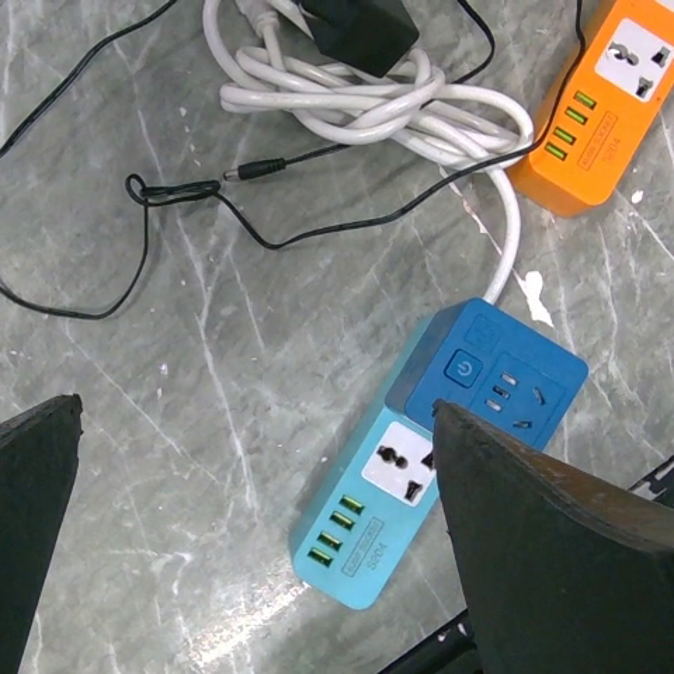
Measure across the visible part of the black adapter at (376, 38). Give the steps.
Actual span ≈ 5.1 cm
Edge pixels: (313, 38), (417, 38)
Apparent span = 417 − 313 = 104 px
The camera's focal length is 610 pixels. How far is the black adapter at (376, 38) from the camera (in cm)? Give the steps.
Depth = focal length × actual span ÷ apparent span = 610 × 5.1 ÷ 104 = 29.9 cm
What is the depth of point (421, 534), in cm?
34.3
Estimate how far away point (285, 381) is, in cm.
34.1
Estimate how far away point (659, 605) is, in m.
0.06
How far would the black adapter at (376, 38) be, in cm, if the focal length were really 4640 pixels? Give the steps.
Depth = focal length × actual span ÷ apparent span = 4640 × 5.1 ÷ 104 = 227.5 cm
